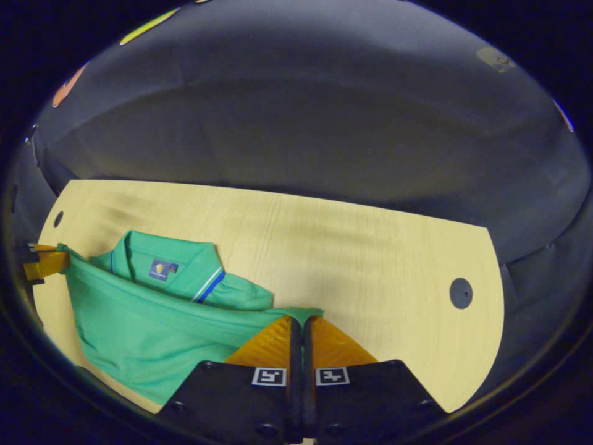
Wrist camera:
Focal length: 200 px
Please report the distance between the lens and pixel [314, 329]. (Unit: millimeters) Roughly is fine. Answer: 110mm
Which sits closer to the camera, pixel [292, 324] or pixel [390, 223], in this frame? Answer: Pixel [292, 324]
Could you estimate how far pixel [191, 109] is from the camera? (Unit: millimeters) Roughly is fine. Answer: 167mm
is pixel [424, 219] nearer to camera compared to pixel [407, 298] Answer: No
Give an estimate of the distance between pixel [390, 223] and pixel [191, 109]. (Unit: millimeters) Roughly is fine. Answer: 314mm
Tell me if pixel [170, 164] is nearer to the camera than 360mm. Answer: Yes
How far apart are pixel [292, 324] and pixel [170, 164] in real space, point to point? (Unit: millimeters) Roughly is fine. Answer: 295mm
